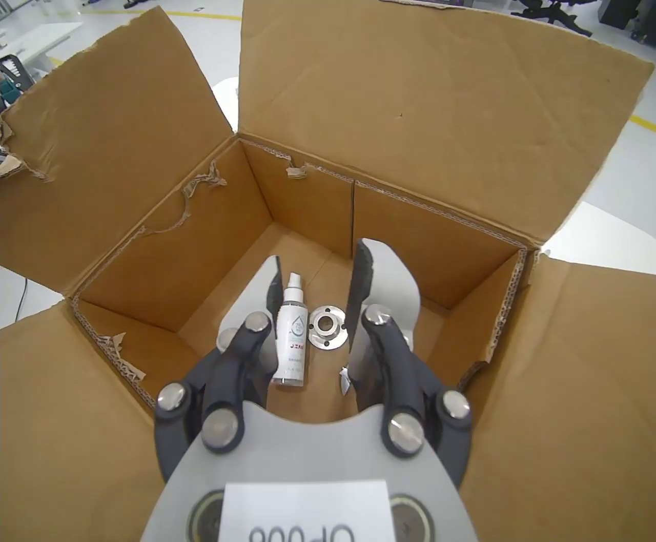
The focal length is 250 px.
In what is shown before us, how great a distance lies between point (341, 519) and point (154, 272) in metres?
0.285

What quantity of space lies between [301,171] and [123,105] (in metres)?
0.152

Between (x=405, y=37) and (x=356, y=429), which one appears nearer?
(x=356, y=429)

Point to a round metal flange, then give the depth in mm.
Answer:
(328, 327), 309 mm

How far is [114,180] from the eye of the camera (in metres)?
0.196

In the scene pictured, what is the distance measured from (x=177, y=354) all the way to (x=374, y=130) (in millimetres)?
296

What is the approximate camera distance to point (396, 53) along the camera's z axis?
0.167 m

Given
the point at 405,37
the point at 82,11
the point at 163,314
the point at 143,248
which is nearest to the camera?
the point at 405,37

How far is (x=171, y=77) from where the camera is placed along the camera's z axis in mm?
198

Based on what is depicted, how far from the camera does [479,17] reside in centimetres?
13.8

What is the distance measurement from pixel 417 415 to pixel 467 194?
0.173m

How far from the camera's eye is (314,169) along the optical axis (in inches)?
9.30

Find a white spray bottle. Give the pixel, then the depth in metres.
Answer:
(290, 333), 0.282 metres

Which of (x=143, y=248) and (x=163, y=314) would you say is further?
(x=163, y=314)

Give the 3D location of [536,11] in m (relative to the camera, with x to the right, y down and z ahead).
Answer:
(1.716, -1.955, 1.660)

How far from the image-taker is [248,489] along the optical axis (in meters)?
0.046

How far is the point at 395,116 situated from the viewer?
183mm

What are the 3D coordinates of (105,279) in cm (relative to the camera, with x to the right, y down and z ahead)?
(-19.8, 1.9, 21.9)

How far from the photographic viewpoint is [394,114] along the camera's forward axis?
0.183 metres
